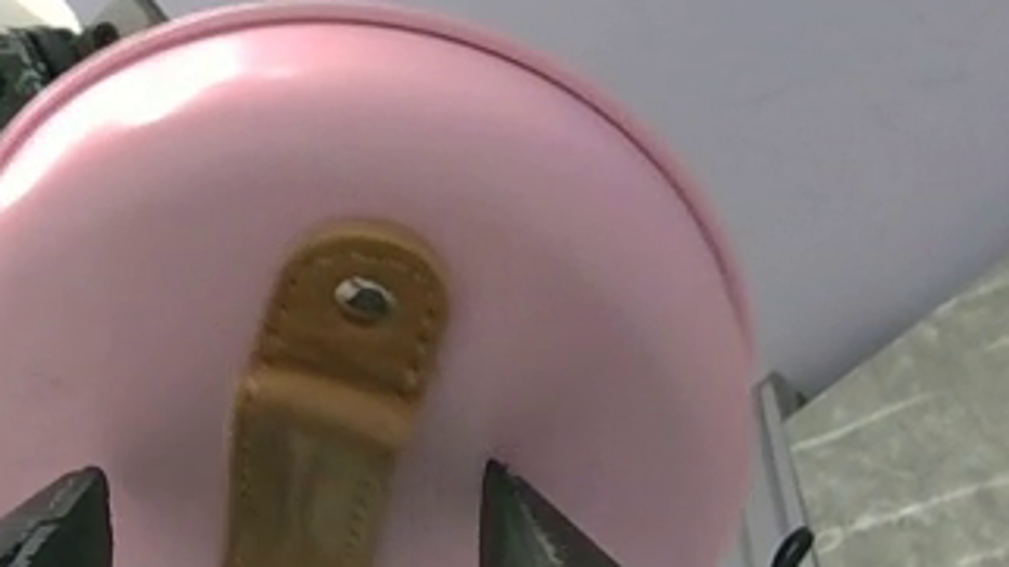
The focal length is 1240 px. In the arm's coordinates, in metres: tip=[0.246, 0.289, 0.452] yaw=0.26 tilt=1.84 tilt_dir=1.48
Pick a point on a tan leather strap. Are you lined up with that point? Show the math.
Tan leather strap: at (343, 368)
Going straight down, the gripper lands at: (289, 497)
Gap right in the image ≈ 0.019 m
Gap up in the image ≈ -0.004 m
Image right, in the arm's axes = (cos(yaw), sin(yaw)) = (cos(0.26), sin(0.26)) = (0.966, 0.257)
Image up, in the arm's axes = (-sin(yaw), cos(yaw)) = (-0.257, 0.966)
Move = gap right × image right + gap up × image up = 0.019 × (0.966, 0.257) + (-0.004) × (-0.257, 0.966) = (0.019, 0.001) m
Target = tip + move = (0.246, 0.289) + (0.019, 0.001) = (0.265, 0.290) m
Length of the move = √(0.019² + 0.001²) = 0.019 m
Lined up (within 0.02 m)? 0.019 < 0.02, so yes
